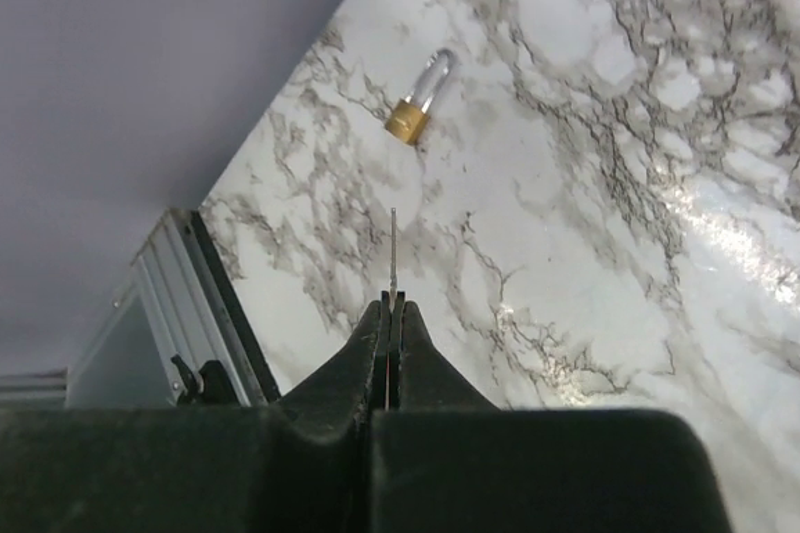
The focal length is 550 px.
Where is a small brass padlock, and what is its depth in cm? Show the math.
Pixel: (408, 116)
Edges: (398, 137), (447, 50)
Size in the image = sqrt((447 - 398)^2 + (137 - 50)^2) = 100 px
Actual size: about 7.5 cm
Distance = focal length * actual size / size in the image = 550 * 7.5 / 100 = 41.2 cm
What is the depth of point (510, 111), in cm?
36.4
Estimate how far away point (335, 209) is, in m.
0.45
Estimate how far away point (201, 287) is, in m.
0.55
